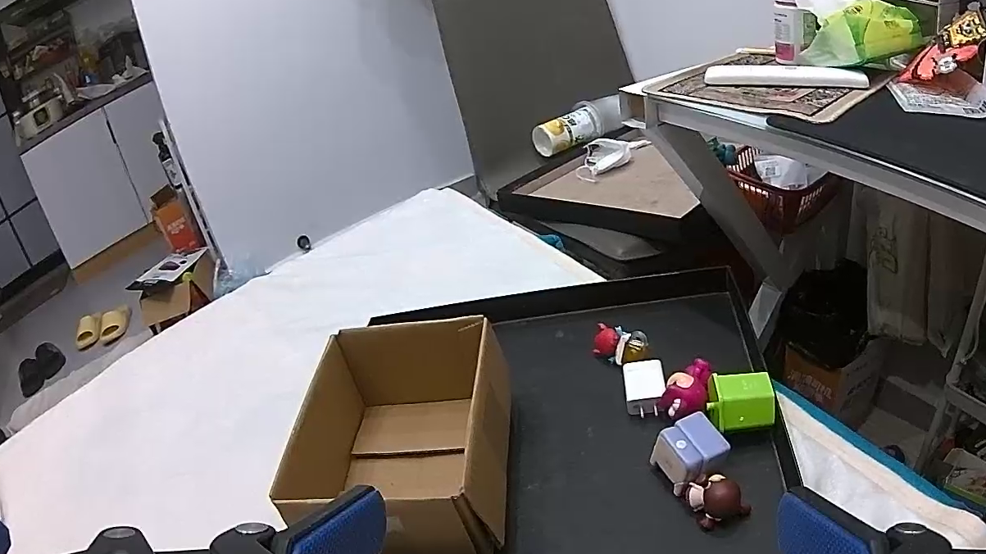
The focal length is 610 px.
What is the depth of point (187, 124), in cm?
139.0
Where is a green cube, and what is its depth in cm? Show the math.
Position in the image: (741, 403)
Opposite edges: (709, 404), (776, 400)
Span in the image = sqrt((776 - 709)^2 + (404 - 400)^2) = 67 px
Actual span: about 5.5 cm
Distance = focal length * actual span / span in the image = 610 * 5.5 / 67 = 50.1 cm
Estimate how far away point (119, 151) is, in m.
2.076
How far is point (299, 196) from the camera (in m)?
1.709
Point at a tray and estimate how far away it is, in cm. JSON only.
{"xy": [595, 521], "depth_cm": 46.9}
